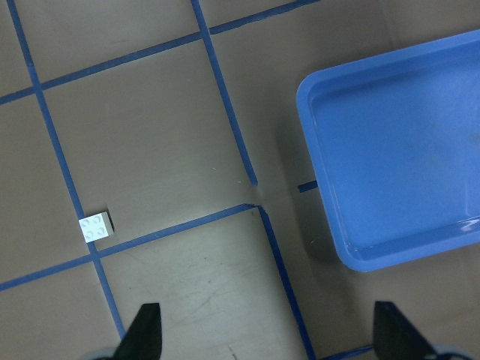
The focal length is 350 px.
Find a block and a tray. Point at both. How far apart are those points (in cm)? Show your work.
Block: at (95, 226), depth ≈ 47.6 cm
Tray: at (391, 119), depth ≈ 47.0 cm
Gap across the image ≈ 42.9 cm
Depth gap = 47.6 - 47.0 = 0.6 cm
Distance = √(gap across the image² + depth gap²) = √(42.9² + 0.6²) = 42.9 cm
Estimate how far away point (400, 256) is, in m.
0.445
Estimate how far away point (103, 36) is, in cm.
47.0
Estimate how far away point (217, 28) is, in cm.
46.9
